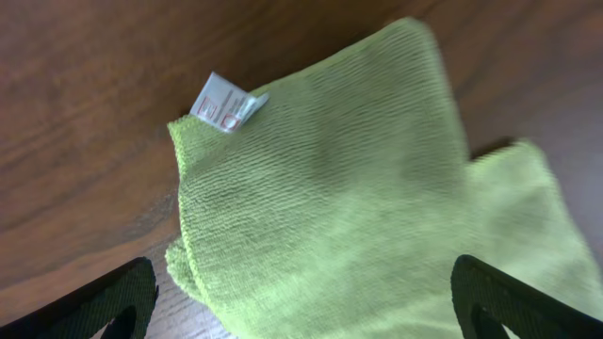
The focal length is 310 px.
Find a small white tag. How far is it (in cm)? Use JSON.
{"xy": [224, 102], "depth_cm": 14.0}
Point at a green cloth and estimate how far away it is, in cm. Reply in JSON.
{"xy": [358, 188], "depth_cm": 15.0}
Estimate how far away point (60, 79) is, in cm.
15.5
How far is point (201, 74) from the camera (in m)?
0.157
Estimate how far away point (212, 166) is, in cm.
14.8
